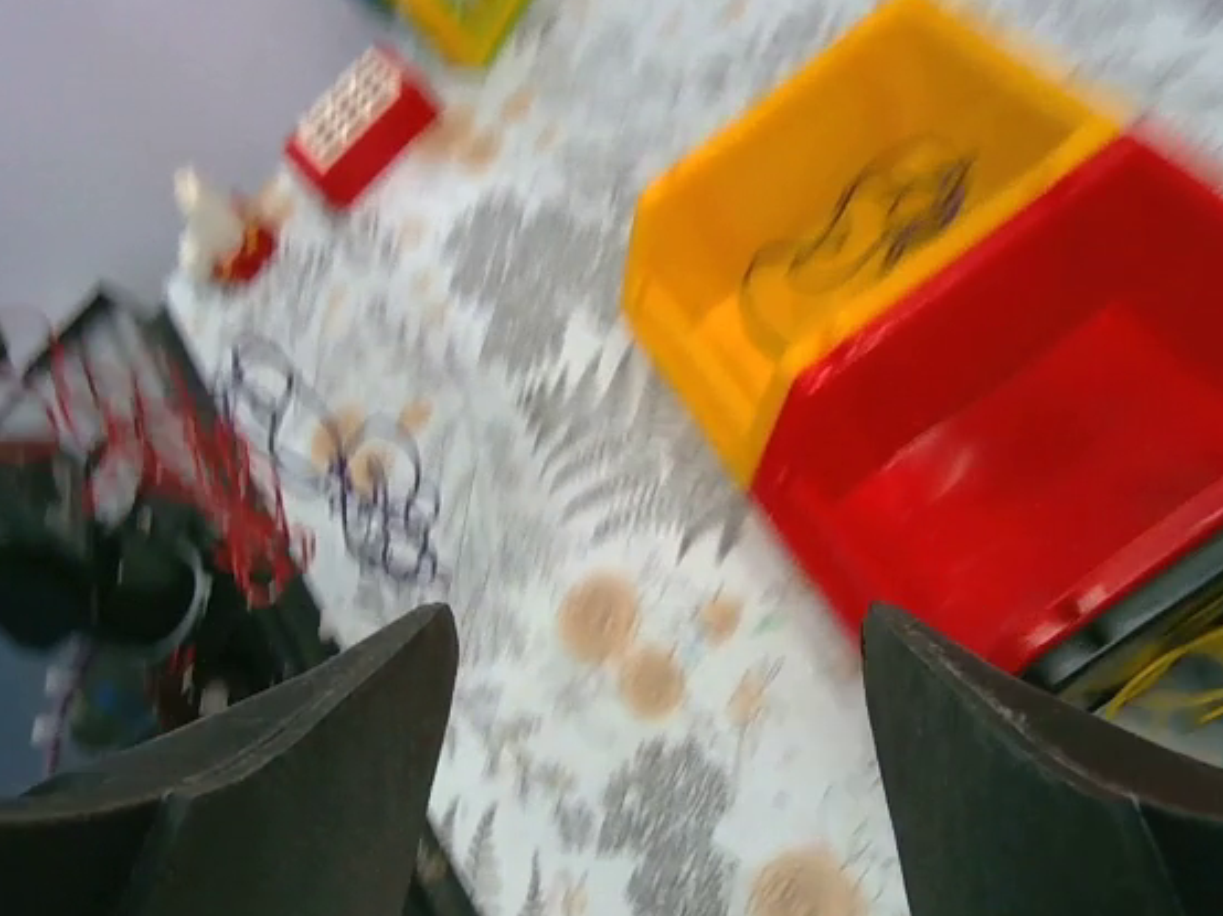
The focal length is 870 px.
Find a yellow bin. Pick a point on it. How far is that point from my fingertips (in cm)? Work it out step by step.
Where the fingertips would meet: pixel (657, 624), depth ≈ 14.9 cm
Yellow bin: pixel (917, 133), depth ≈ 37.8 cm
Forward = object depth − fingertip depth = 37.8 − 14.9 = 22.9 cm
Right of the fingertips ≈ 11.2 cm
Down from the fingertips ≈ -18.5 cm
Total distance = √(forward² + right² + down²) = √(22.9² + 11.2² + (-18.5)²) = 31.5 cm
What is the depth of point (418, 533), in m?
0.446
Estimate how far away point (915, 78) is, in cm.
36.1
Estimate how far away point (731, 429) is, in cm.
34.7
